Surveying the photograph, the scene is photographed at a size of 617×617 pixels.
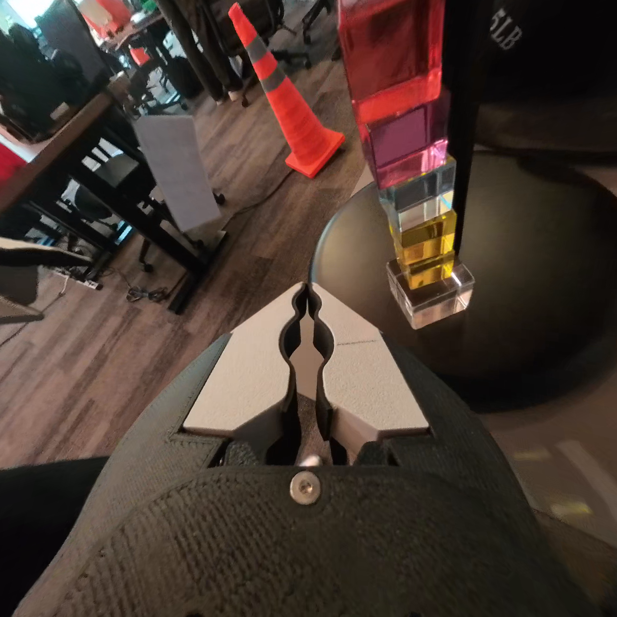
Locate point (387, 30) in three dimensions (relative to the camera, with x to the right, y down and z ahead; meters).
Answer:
(0.020, -0.072, 0.067)

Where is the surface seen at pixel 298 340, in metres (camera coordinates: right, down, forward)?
(-0.004, 0.014, 0.114)

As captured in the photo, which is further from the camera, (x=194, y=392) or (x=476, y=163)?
(x=476, y=163)

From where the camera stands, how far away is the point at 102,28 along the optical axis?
281.2 centimetres

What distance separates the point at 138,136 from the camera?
1.01m

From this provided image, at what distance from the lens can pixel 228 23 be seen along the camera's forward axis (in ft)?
6.32

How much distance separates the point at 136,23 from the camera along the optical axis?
8.472 feet

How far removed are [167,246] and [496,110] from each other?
4.420ft

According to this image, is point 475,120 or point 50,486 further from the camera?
point 50,486

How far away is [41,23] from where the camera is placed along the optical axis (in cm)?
116.7

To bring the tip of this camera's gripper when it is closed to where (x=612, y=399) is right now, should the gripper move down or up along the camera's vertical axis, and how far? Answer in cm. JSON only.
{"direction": "down", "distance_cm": 6.9}

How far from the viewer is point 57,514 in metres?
0.19

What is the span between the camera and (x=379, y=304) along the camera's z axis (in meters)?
0.21

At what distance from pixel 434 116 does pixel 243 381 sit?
4.06 inches

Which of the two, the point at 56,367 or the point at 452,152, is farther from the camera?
the point at 56,367

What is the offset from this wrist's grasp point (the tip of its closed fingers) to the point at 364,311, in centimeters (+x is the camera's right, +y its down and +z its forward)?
(4.5, 1.6, 5.6)

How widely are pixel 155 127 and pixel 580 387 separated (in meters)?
1.43

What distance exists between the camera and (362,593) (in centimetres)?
3.8

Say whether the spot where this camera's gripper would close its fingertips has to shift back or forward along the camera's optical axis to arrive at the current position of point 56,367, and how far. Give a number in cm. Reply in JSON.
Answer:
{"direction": "forward", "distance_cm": 144.5}

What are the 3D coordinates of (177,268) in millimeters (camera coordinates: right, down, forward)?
(-817, -249, 1611)

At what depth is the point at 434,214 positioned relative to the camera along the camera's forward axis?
115 mm

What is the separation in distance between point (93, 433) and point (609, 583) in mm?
1681

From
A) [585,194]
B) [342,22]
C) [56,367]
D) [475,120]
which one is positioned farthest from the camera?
[56,367]

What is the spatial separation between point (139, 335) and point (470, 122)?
1.68 m

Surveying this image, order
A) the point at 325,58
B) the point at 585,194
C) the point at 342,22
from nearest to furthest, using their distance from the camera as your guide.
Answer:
the point at 342,22 → the point at 585,194 → the point at 325,58

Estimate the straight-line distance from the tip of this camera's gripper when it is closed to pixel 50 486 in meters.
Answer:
0.27

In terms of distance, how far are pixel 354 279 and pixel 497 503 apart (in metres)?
0.19
